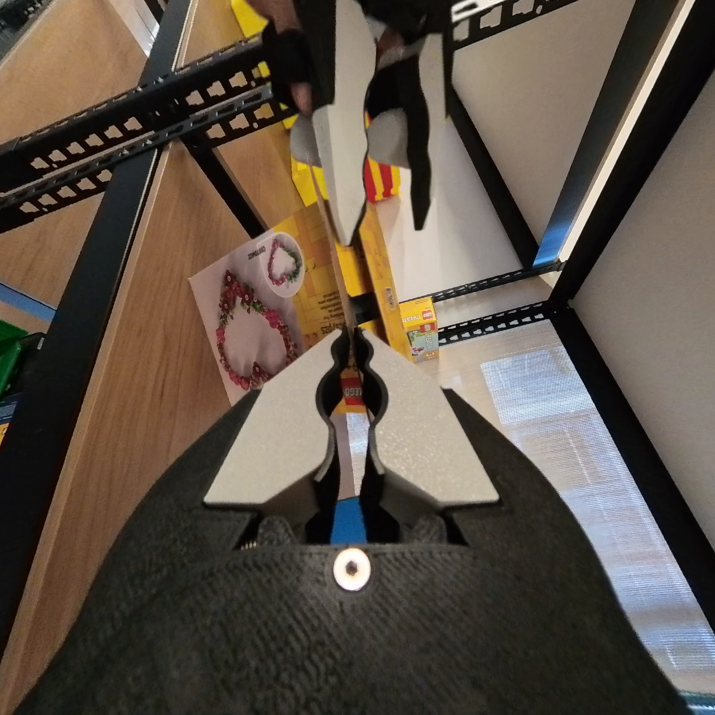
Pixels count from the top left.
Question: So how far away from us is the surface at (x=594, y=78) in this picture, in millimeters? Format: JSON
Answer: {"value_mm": 489}

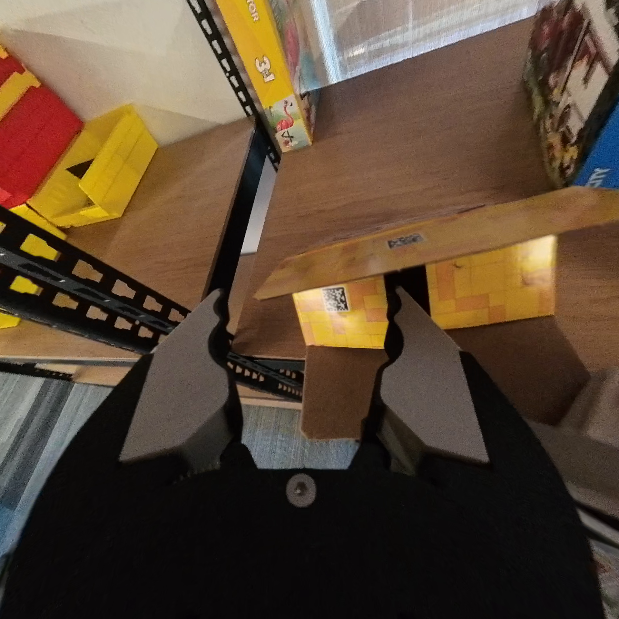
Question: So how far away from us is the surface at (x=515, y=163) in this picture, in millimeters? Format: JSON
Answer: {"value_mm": 334}

